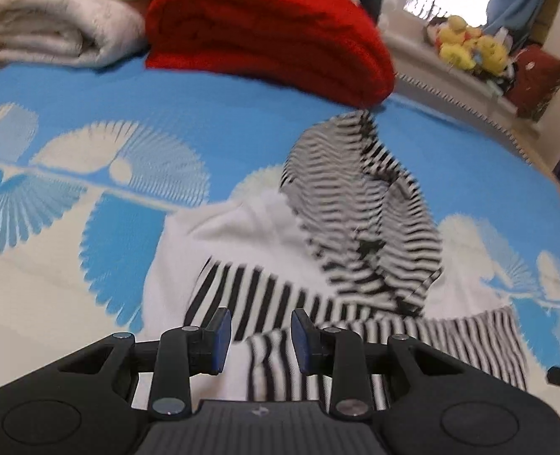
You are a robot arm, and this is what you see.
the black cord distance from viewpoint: No black cord visible
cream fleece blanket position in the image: (x=62, y=16)
